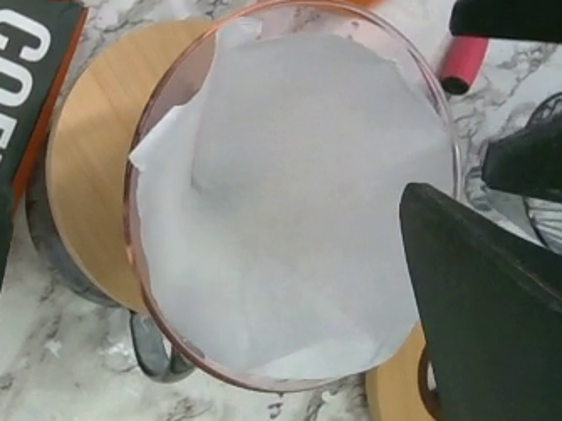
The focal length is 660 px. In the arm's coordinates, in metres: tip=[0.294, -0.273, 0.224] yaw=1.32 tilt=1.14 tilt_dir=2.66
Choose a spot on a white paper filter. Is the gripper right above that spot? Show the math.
White paper filter: pixel (272, 180)
Spot straight below the gripper: (167, 204)
Gap right in the picture ≈ 0.032 m
Gap up in the picture ≈ 0.007 m
Picture right, in the arm's axes = (cos(yaw), sin(yaw)) = (cos(1.32), sin(1.32)) = (0.248, 0.969)
Picture up, in the arm's axes = (-sin(yaw), cos(yaw)) = (-0.969, 0.248)
Move = gap right · picture right + gap up · picture up = 0.032 · (0.248, 0.969) + 0.007 · (-0.969, 0.248) = (0.001, 0.033) m
Goal = tip + move = (0.294, -0.273) + (0.001, 0.033) = (0.295, -0.240) m
Length of the move = √(0.001² + 0.033²) = 0.033 m
Lined up (within 0.02 m)? 0.033 ≥ 0.02, so no
